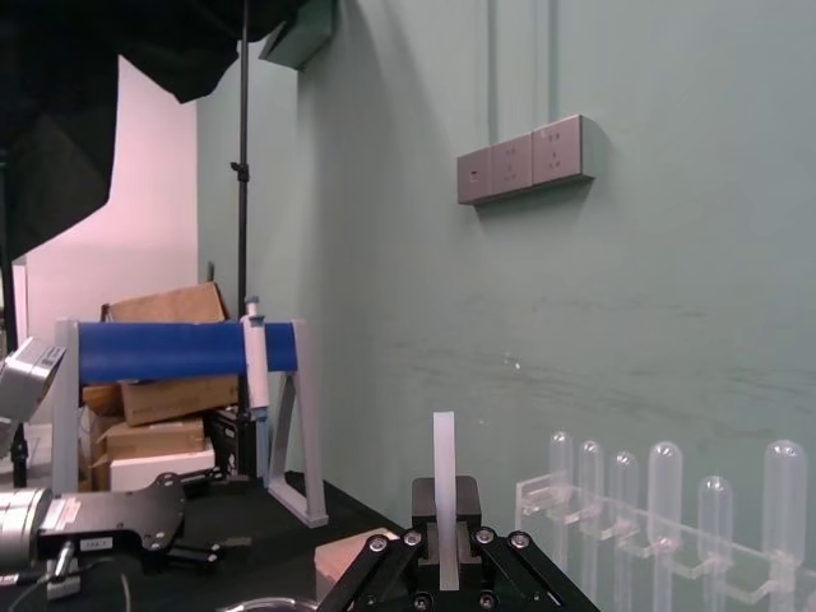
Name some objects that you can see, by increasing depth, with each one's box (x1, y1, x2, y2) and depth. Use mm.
clear test tube: [762, 440, 808, 612]; 208 mm
clear test tube: [697, 476, 733, 612]; 221 mm
clear test tube: [648, 441, 682, 612]; 240 mm
clear test tube: [609, 451, 639, 612]; 261 mm
clear test tube: [579, 441, 604, 602]; 282 mm
clear test tube rack: [515, 432, 816, 612]; 282 mm
clear test tube: [548, 432, 574, 571]; 301 mm
black cloth: [18, 484, 402, 612]; 574 mm
black light stand: [0, 149, 28, 488]; 970 mm
black cloth: [0, 0, 305, 258]; 1122 mm
white box: [110, 441, 214, 491]; 1569 mm
brown cardboard box: [98, 418, 204, 462]; 1599 mm
brown cardboard box: [107, 283, 237, 426]; 1714 mm
small cardboard box: [122, 376, 238, 426]; 1733 mm
small cardboard box: [92, 454, 110, 492]; 1751 mm
brown cardboard box: [82, 385, 124, 416]; 1993 mm

